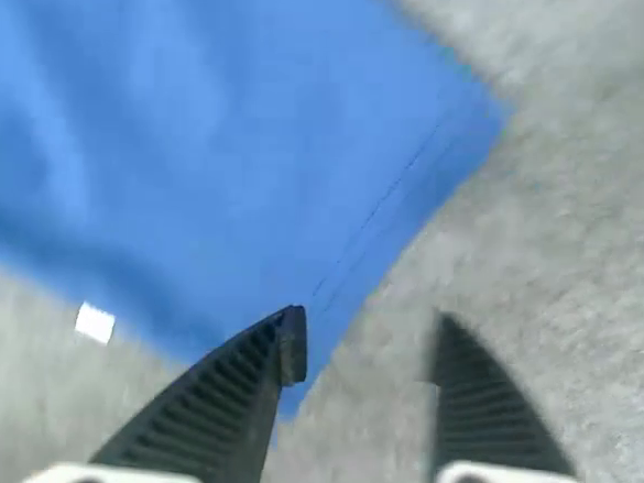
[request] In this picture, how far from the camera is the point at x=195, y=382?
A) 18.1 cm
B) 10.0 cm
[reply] B)
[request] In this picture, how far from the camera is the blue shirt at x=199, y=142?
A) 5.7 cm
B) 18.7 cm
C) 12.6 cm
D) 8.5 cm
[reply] B)
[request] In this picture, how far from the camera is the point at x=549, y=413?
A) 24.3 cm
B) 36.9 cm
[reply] A)
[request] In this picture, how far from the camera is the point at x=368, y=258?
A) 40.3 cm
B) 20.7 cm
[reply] B)
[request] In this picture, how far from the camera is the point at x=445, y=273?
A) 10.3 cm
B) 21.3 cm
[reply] B)
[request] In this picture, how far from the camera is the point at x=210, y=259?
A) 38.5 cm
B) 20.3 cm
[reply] B)
